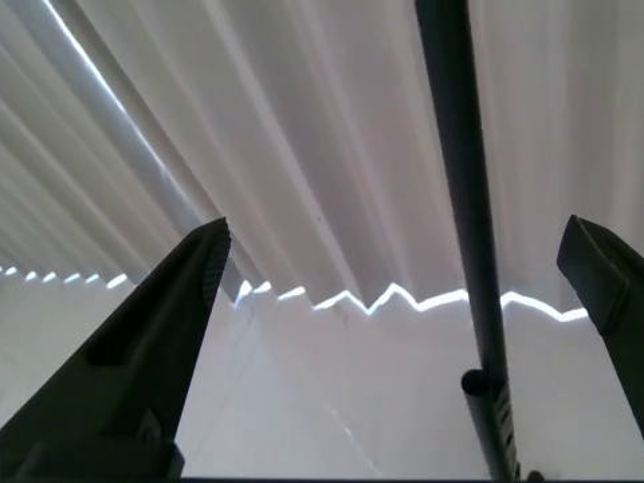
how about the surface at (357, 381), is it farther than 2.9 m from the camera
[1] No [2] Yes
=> 1
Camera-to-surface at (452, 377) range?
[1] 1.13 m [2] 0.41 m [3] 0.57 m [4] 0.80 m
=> 1
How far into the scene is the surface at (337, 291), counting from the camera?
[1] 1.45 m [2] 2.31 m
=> 1
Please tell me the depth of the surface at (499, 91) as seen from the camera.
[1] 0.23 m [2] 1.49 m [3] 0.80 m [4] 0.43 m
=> 3
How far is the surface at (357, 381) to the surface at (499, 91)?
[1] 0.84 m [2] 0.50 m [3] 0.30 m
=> 1
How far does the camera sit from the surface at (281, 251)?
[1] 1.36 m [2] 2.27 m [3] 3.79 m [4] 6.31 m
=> 1
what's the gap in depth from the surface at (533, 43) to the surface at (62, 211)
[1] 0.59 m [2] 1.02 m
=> 2
